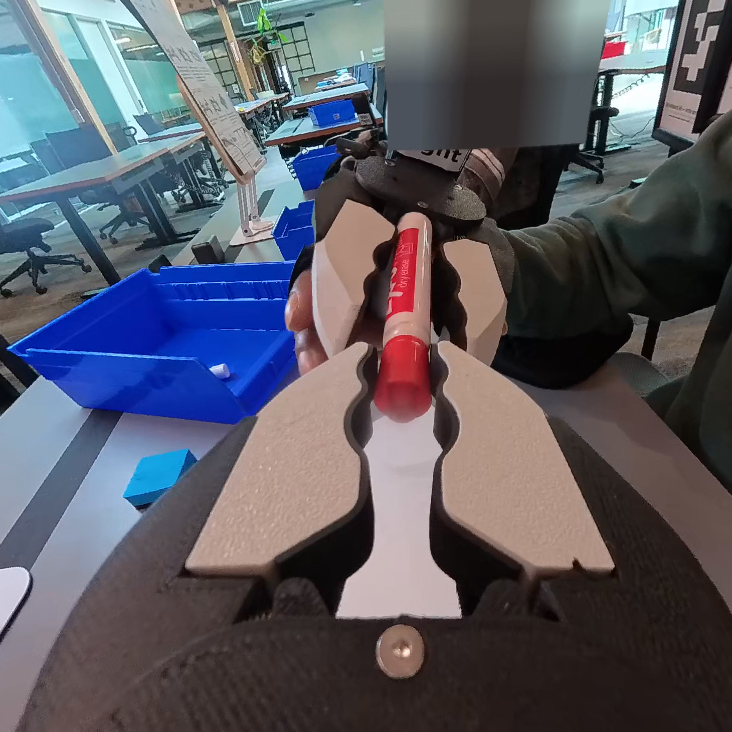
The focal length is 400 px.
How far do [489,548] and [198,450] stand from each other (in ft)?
1.41

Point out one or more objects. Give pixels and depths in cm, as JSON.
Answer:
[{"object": "red-and-white dry-erase marker", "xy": [404, 290], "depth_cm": 15.3}, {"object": "blue bin", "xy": [156, 342], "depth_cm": 66.4}, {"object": "blue eraser", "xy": [159, 475], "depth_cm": 39.6}]

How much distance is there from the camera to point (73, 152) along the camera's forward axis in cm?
435.2

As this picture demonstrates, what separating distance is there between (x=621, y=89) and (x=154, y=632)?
566.1 centimetres

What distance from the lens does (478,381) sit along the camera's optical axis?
104mm

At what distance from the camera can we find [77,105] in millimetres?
4584

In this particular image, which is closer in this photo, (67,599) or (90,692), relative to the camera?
(90,692)

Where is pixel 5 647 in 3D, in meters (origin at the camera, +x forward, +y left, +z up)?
(0.317, 0.260, -0.206)

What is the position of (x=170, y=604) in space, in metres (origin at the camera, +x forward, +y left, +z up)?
(0.060, 0.028, -0.035)

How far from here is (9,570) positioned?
1.207 ft

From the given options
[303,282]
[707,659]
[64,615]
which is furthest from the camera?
[64,615]

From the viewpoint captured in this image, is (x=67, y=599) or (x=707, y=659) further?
(x=67, y=599)

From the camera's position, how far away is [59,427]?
53.8cm

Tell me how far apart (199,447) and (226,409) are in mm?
51

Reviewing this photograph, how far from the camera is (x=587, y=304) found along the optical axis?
386 mm

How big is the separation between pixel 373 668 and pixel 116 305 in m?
0.67

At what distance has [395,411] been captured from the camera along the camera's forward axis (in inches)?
4.82

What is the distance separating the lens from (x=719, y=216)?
1.002 feet
